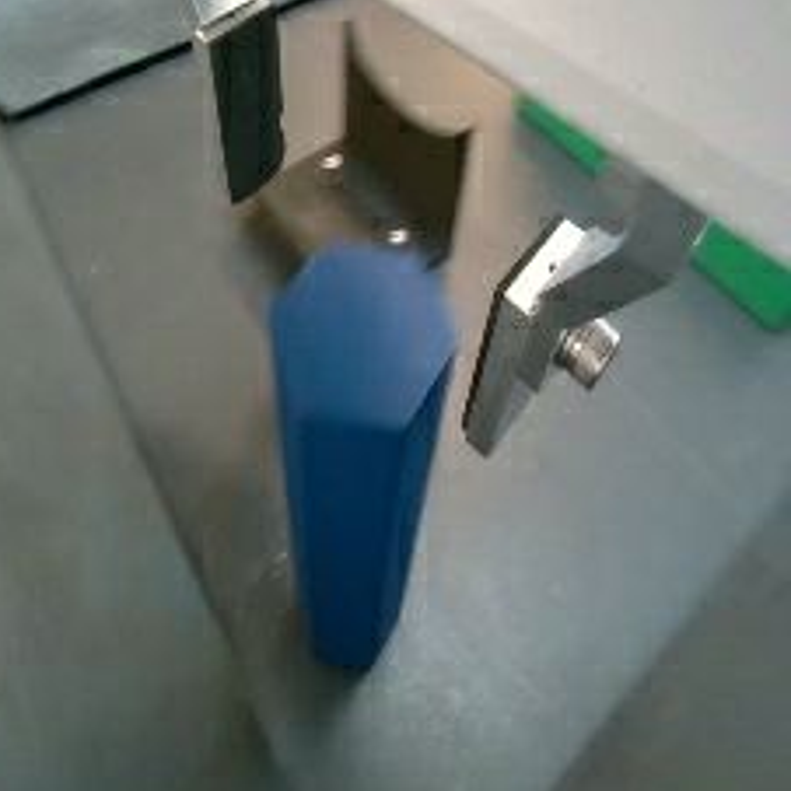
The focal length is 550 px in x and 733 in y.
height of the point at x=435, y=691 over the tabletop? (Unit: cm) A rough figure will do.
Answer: 0
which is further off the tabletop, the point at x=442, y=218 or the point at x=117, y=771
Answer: point at x=117, y=771
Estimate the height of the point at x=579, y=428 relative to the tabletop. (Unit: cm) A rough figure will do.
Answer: 0
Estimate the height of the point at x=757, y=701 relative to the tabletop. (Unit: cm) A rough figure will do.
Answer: 4
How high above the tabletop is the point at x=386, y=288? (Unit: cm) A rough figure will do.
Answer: 15
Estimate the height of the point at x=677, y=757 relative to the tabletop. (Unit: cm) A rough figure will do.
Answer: 3
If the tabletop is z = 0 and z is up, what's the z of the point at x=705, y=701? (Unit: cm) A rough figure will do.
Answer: 3
